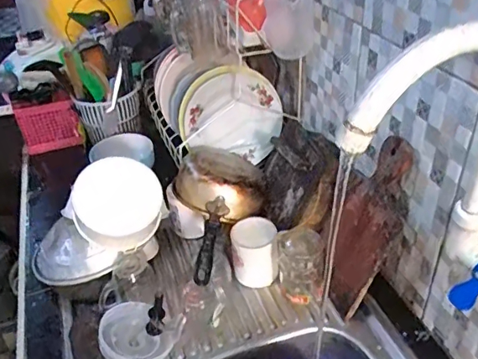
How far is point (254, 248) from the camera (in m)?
0.80
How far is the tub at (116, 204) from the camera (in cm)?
83.1
